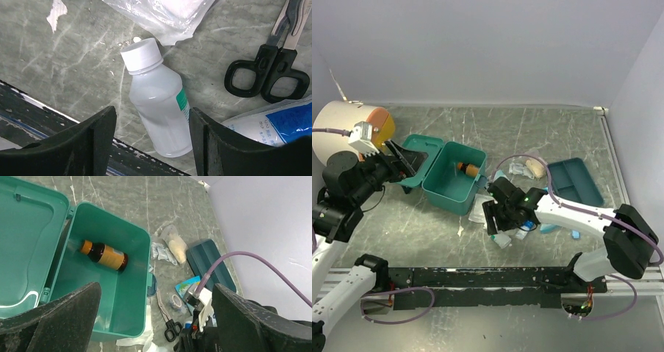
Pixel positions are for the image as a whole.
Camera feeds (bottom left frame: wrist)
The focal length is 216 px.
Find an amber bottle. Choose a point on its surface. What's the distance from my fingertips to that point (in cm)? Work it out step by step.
Where the fingertips would meet: pixel (165, 288), depth ≈ 14.9 cm
Amber bottle: pixel (104, 253), depth ≈ 45.6 cm
Forward = object depth − fingertip depth = 45.6 − 14.9 = 30.7 cm
Right of the fingertips ≈ -12.8 cm
Down from the fingertips ≈ -3.5 cm
Total distance = √(forward² + right² + down²) = √(30.7² + (-12.8)² + (-3.5)²) = 33.4 cm
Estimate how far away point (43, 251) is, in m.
0.315
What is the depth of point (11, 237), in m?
0.319
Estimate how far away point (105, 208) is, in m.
0.561
